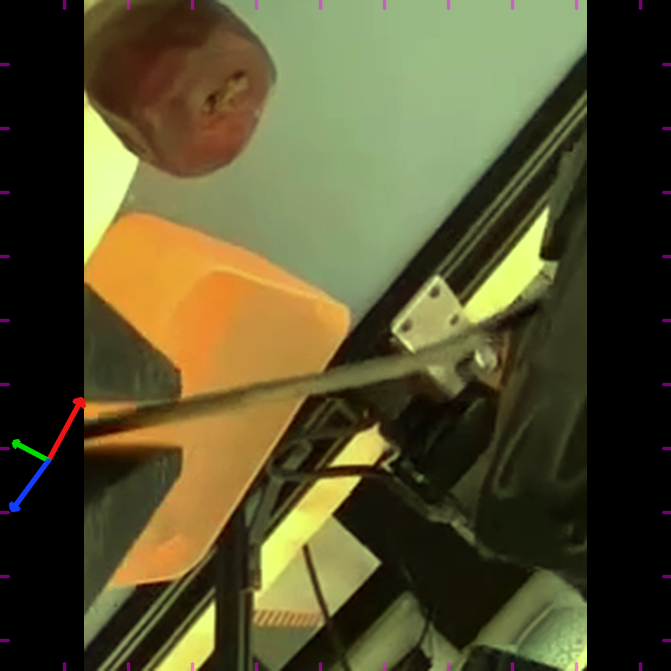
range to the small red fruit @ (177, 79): 25cm
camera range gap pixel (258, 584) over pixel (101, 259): 19cm
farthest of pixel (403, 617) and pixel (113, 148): Pixel (403, 617)
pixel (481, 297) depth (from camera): 60cm
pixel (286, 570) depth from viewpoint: 70cm
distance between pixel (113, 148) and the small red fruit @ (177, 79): 9cm
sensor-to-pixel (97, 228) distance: 34cm
